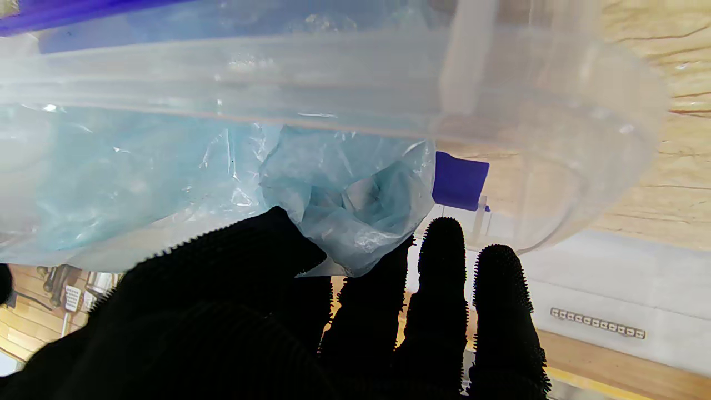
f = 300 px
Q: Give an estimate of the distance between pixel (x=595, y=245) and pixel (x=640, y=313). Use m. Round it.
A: The direct distance between pixel (x=595, y=245) and pixel (x=640, y=313) works out to 0.07 m.
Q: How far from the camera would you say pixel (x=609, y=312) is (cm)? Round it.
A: Seen from the camera, pixel (x=609, y=312) lies at a depth of 30 cm.
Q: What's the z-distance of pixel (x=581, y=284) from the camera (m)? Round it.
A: From the viewpoint of this photo, pixel (x=581, y=284) is 0.31 m away.
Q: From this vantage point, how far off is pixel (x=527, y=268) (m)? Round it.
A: Relative to the camera, pixel (x=527, y=268) sits at a depth of 0.33 m.
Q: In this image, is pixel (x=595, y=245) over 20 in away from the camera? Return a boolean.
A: false
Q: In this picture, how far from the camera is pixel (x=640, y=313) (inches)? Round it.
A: The camera is separated from pixel (x=640, y=313) by 11 in.
